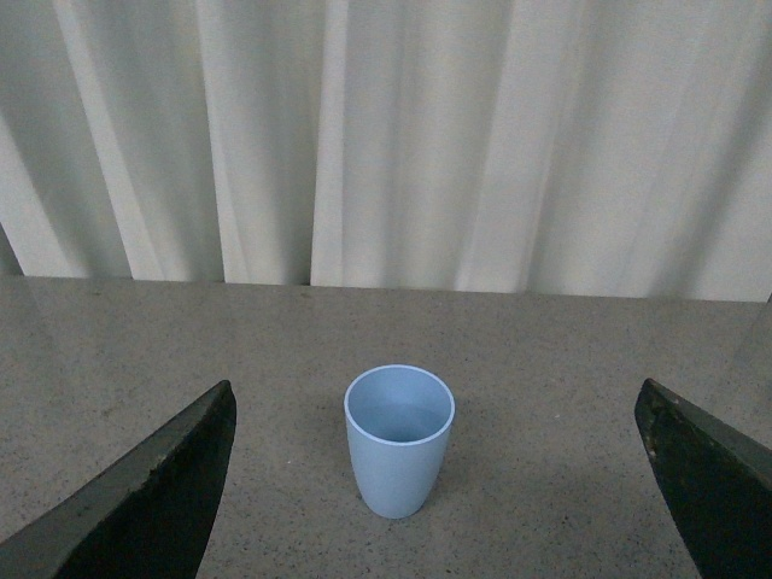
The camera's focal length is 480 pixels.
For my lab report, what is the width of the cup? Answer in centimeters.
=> 7.1cm
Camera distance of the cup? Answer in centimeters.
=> 38.9cm
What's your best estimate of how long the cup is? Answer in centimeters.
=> 11.3cm
